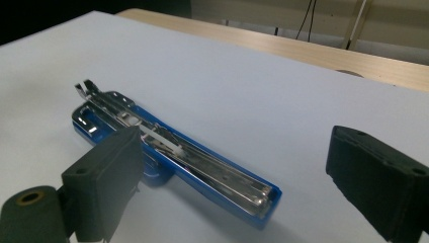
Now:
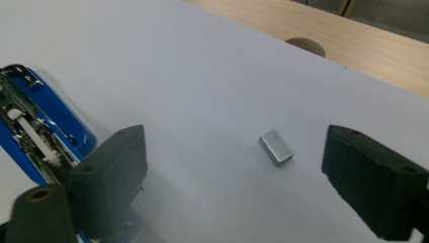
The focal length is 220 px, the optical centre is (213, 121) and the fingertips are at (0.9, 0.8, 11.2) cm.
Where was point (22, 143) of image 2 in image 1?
[148, 142]
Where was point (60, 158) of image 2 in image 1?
[186, 151]
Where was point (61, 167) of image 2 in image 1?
[190, 157]
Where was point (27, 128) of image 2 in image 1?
[148, 131]
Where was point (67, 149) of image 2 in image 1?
[190, 144]
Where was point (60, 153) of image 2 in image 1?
[184, 147]
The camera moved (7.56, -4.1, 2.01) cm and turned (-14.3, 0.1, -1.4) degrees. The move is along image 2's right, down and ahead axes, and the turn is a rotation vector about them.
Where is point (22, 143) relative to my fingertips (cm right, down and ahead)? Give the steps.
Match in image 1: (148, 142)
Lens distortion: small
Corrected for the turn = (148, 142) rotated by (14.3, -0.1, 1.4) degrees = (147, 85)
Parallax in x = 147 - 22 = 125 px
Pixels from centre = 147 - 213 = -66 px
Depth = (focal length · move right - pixels from centre · move ahead) / parallax = (220 · 7.56 - (-66) · 2.01) / 125 = (1663.2 - (-132.66)) / 125 = 1795.86 / 125 = 14.4 cm
Right of the camera = (x - centre x) · depth / focal length = (22 - 213) · 14.4 / 220 = -12.5 cm
Down from the camera = (y - centre y) · depth / focal length = (143 - 121) · 14.4 / 220 = 1.4 cm
Offset = (right, down, depth) - fingertips = (-12.5, 1.4, 14.4) - (0.9, 0.8, 11.2) = (-13.4, 0.6, 3.2) cm
If I closed now, would that point be between the fingertips? no
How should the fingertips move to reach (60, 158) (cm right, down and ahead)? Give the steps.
Match in image 1: (186, 151)
Lens distortion: small
Corrected for the turn = (186, 151) rotated by (14.3, -0.1, 1.4) degrees = (186, 95)
Parallax in x = 186 - 60 = 126 px
Pixels from centre = 186 - 213 = -27 px
Depth = (focal length · move right - pixels from centre · move ahead) / parallax = (220 · 7.56 - (-27) · 2.01) / 126 = (1663.2 - (-54.27)) / 126 = 1717.47 / 126 = 13.6 cm
Right of the camera = (x - centre x) · depth / focal length = (60 - 213) · 13.6 / 220 = -9.5 cm
Down from the camera = (y - centre y) · depth / focal length = (158 - 121) · 13.6 / 220 = 2.3 cm
Offset = (right, down, depth) - fingertips = (-9.5, 2.3, 13.6) - (0.9, 0.8, 11.2) = (-10.4, 1.5, 2.4) cm
If I closed now, would that point be between the fingertips? no
